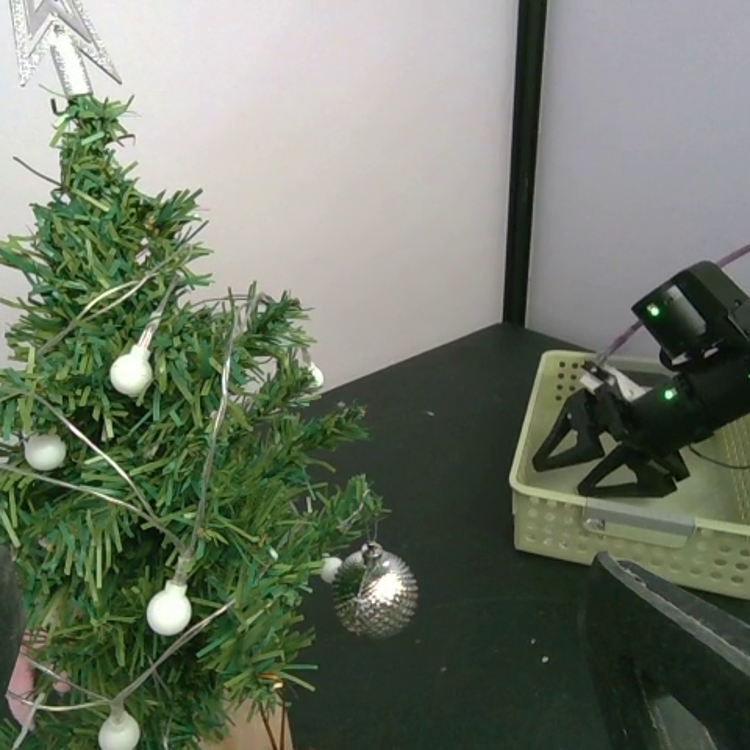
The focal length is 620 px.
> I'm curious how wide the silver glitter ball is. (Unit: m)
About 0.045 m
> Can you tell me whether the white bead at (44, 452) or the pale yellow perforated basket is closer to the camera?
The white bead
